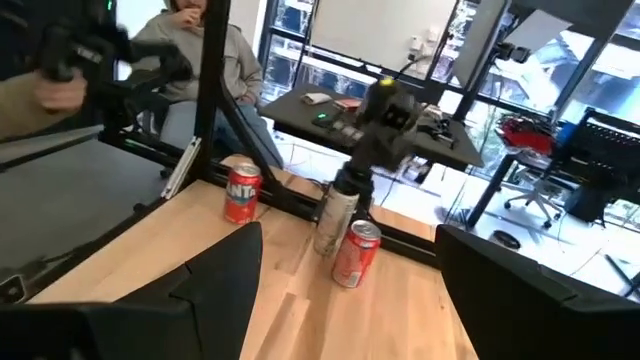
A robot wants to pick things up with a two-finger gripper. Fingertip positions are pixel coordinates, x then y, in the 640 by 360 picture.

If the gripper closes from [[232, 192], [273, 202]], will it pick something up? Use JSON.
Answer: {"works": false, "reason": "misses"}

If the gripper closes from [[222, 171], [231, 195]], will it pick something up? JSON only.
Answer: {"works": false, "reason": "slips"}

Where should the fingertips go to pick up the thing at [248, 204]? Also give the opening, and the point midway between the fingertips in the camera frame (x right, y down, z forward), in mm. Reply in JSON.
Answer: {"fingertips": [[223, 179], [264, 186]], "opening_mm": 83, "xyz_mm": [-167, 6, 660]}

